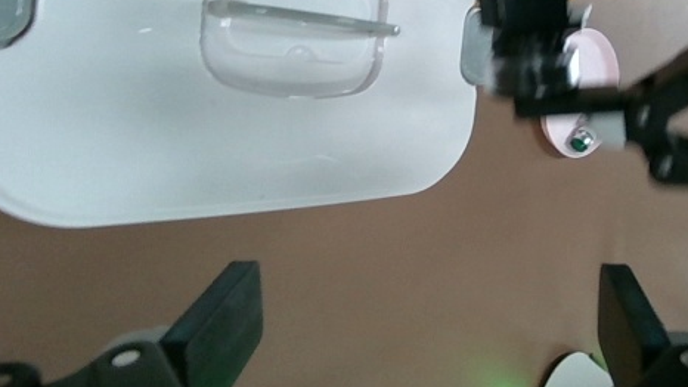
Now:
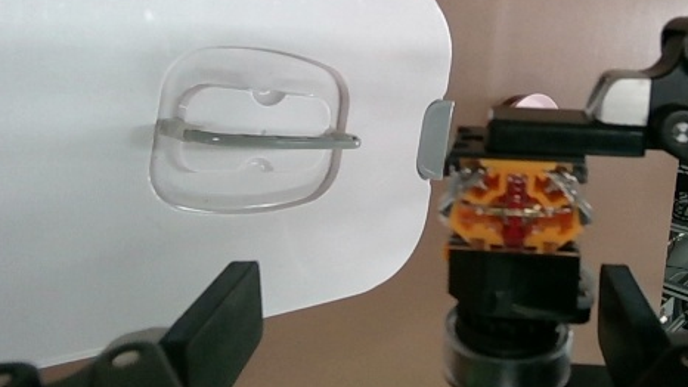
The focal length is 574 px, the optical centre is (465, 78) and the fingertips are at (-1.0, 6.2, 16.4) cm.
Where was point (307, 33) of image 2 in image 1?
out of view
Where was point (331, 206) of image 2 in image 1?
[377, 100]
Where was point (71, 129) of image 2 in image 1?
out of view
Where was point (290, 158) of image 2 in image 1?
[333, 48]
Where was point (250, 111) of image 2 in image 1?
out of view
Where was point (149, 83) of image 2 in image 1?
out of view
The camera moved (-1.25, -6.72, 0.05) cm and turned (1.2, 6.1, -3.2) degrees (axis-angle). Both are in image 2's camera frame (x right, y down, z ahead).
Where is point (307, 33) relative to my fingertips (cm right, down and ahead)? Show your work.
Same point in image 1: out of view, so can't triangulate
Depth: about 35.9 cm
Right of the camera = (x - centre x) * depth / focal length = (307 - 465) * 35.9 / 574 = -9.9 cm
Down from the camera = (y - centre y) * depth / focal length = (33 - 78) * 35.9 / 574 = -2.8 cm
From the fingertips = (right, down, depth) - fingertips = (-9.9, -2.8, 35.9) - (-1.0, 6.2, 16.4) = (-8.9, -9.0, 19.5) cm
If I closed now, would that point be between the fingertips? no
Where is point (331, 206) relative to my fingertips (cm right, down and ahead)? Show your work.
Same point in image 1: (377, 100)
Lens distortion: small
With the camera's turn undone = (377, 100) rotated by (-1.2, -6.1, 3.2) degrees = (312, 106)
Parallax in y = 106 - 206 = -100 px
Pixels from centre = 106 - 78 = 28 px
Depth = (focal length * move down - pixels from centre * move ahead) / parallax = (574 * (-6.72) - 28 * 0.05) / (-100) = (-3857.28 - 1.4) / (-100) = -3858.68 / (-100) = 38.6 cm
Right of the camera = (x - centre x) * depth / focal length = (331 - 465) * 38.6 / 574 = -9.0 cm
Down from the camera = (y - centre y) * depth / focal length = (206 - 78) * 38.6 / 574 = 8.6 cm
From the fingertips = (right, down, depth) - fingertips = (-9.0, 8.6, 38.6) - (-1.0, 6.2, 16.4) = (-8.0, 2.4, 22.2) cm
If I closed now, would that point be between the fingertips? no
